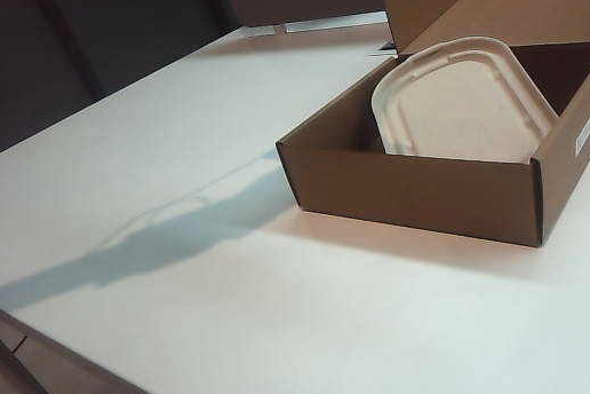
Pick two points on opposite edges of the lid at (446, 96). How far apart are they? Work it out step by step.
True span ~ 14.9 cm
Edge pixels: (374, 92), (548, 103)
Span in the image = sqrt((548 - 374)**2 + (103 - 92)**2) = 174 px
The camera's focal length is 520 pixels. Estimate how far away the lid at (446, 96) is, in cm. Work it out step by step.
Distance from the camera = focal length * true span / span in the image = 520 * 14.9 / 174 = 44.5 cm
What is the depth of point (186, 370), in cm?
31.5
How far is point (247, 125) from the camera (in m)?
0.64
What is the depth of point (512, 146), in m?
0.39
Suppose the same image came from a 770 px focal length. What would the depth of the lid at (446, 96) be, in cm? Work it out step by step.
Distance from the camera = focal length * true span / span in the image = 770 * 14.9 / 174 = 65.9 cm
